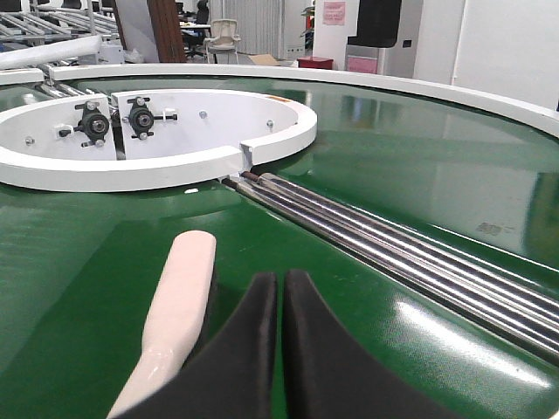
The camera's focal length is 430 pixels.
Which is farther from the spot the photo was taken from, the surface at x=510, y=357 or the surface at x=141, y=265?
=> surface at x=141, y=265
Please report the distance between the lens and the surface at x=127, y=78. Report lengths in centimeters. No need to be exact.
=> 156
how far apart the surface at x=510, y=357 and the surface at x=168, y=110
Report lengths in centimeters. No need to be exact.
=> 97
Give an estimate of the distance between the surface at x=127, y=78 and the surface at x=141, y=265. Report lengths in centimeters. No need to be exact.
=> 129
How far away from the viewer does the surface at x=359, y=218 sit? Report lengths in centimeters. No need to be exact.
=> 55
Give me the depth of the surface at x=255, y=71. Report lengths in centimeters. No need to be exact.
=> 164
How far does the surface at x=168, y=110 lie from the point of view of this shot? Report lengths in centimeters. No need to be exact.
=> 111
What is the true 3D distance from the surface at x=412, y=157 to the surface at x=255, y=71? Report lengths in centimeters. No need to be exact.
=> 101
